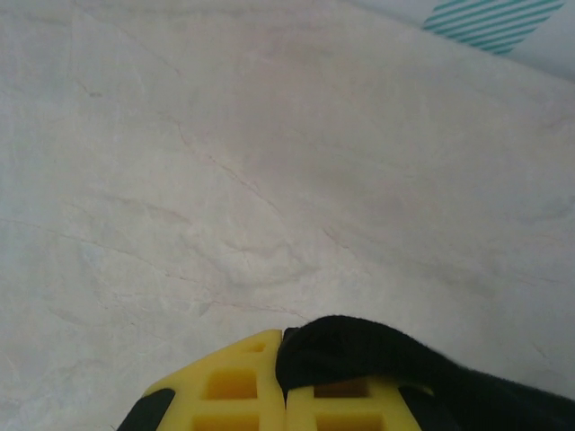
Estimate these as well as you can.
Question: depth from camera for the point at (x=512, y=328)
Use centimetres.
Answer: About 27 centimetres

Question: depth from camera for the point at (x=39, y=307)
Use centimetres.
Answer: About 22 centimetres

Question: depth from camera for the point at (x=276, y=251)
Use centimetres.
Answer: About 26 centimetres

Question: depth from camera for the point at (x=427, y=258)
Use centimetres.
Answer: About 27 centimetres

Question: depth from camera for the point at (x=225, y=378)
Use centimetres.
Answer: About 7 centimetres

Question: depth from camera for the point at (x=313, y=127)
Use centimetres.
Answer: About 28 centimetres

